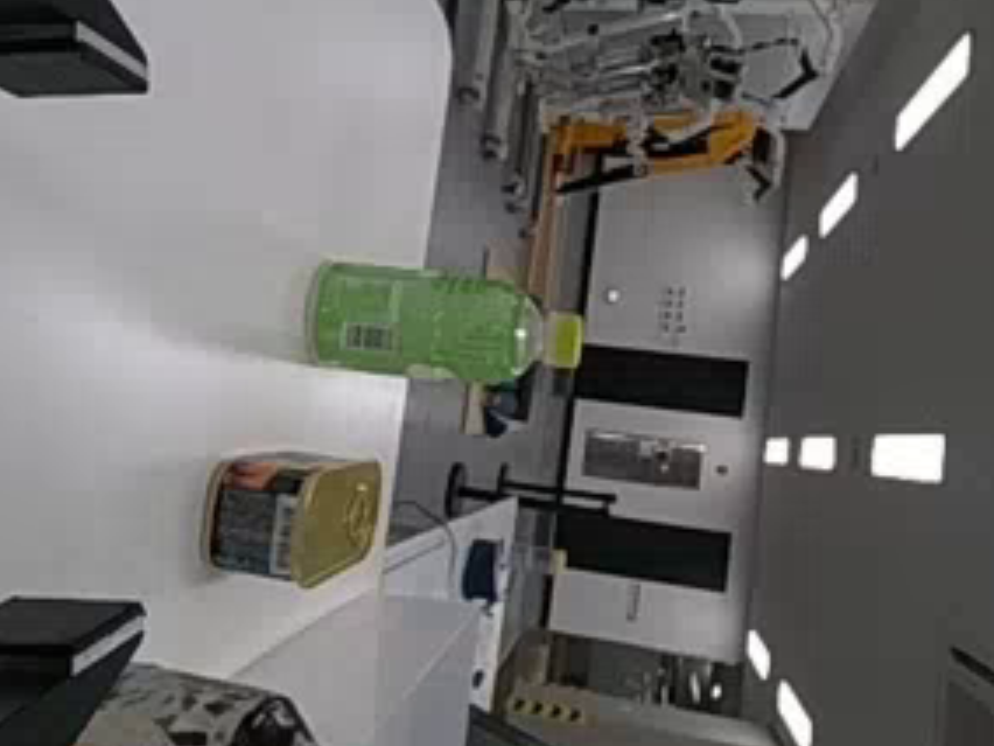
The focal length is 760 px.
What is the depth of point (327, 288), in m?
0.416
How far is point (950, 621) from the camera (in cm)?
397.5
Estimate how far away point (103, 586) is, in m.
0.278
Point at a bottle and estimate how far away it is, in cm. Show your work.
Position in the image: (404, 323)
Edge pixels: (308, 313), (583, 339)
Apparent size = sqrt((583 - 308)^2 + (339 - 313)^2) = 276 px
Real size ≈ 15.2 cm
Depth = focal length * real size / apparent size = 760 * 15.2 / 276 = 41.9 cm
